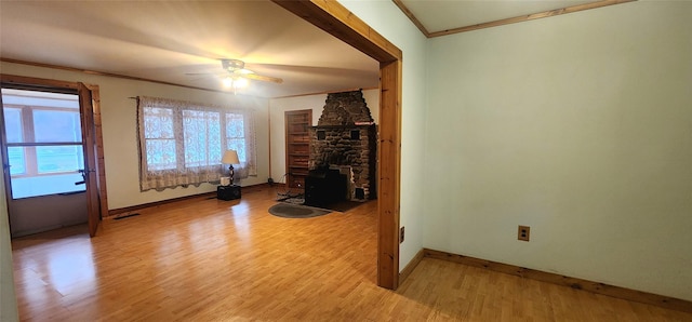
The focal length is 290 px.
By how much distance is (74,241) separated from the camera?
352 centimetres

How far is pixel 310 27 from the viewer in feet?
8.35

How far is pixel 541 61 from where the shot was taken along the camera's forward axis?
7.80 feet

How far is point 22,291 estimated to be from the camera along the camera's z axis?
238 cm

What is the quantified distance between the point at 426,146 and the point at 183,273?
255cm

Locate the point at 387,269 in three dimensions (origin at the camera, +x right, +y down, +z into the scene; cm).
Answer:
(34, 88, 237)

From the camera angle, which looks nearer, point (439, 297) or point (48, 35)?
point (439, 297)

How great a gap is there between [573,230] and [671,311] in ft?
2.48

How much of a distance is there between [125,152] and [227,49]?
2.90 metres

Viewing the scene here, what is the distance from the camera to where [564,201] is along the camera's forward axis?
2377 millimetres

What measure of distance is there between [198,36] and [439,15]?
85.7 inches

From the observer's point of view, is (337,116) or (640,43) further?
(337,116)

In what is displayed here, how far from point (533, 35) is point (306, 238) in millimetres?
3031

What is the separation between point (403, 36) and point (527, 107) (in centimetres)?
119

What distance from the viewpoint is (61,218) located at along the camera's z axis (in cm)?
416

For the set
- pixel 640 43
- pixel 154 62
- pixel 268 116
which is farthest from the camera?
pixel 268 116

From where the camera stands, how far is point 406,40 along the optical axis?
2377mm

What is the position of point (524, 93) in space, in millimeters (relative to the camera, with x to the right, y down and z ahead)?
(1493, -564, 2447)

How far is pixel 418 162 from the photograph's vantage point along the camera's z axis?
9.03 feet

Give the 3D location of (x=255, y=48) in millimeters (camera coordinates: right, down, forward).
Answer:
(-963, -1205, 3129)

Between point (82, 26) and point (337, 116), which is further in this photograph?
point (337, 116)

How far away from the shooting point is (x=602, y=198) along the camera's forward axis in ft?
7.41

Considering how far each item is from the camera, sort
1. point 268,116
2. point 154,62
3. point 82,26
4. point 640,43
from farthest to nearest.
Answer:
point 268,116
point 154,62
point 82,26
point 640,43
